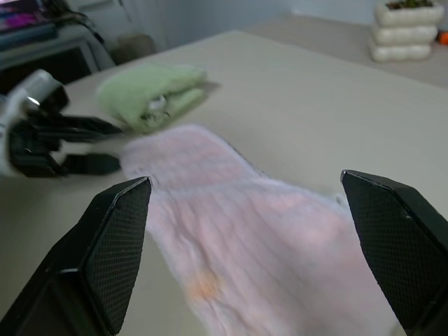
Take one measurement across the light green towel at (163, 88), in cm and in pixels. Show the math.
True size ≈ 15.7 cm
Edges: (111, 114), (201, 70)
Size in the image = √((201 − 111)² + (114 − 70)²) = 100 px
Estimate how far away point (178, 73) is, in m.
0.43
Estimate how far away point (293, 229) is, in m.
0.23
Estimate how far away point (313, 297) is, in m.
0.19
